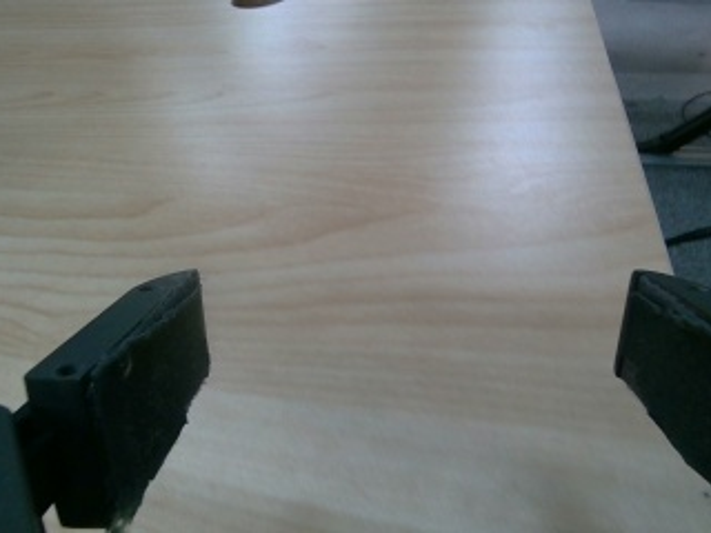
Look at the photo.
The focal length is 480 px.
(1) How far away does the surface at (5, 283) sit from the point where this was shot (m)? Answer in JSON.
Solution: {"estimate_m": 0.190}
(2) is the surface at (289, 454) closer than 0.25 m to the camera
Answer in JSON.
Solution: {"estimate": true}
(3) Looking at this photo, what's the depth of the surface at (667, 98) (m)? Answer in JSON.
Solution: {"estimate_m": 1.423}
(4) how far away is the surface at (127, 101) from the surface at (678, 32)
Measure in m. Answer in JSON.
Solution: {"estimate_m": 2.085}
(5) Looking at this photo, is the surface at (345, 400) or the surface at (678, 32) farther from where the picture was taken? Answer in JSON.
Solution: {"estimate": "surface at (678, 32)"}
(6) distance camera the surface at (296, 436)
Measure in m. Answer in JSON.
Solution: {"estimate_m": 0.132}
(7) Find the depth of the surface at (127, 101). Measure in m. Answer in JSON.
Solution: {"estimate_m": 0.291}
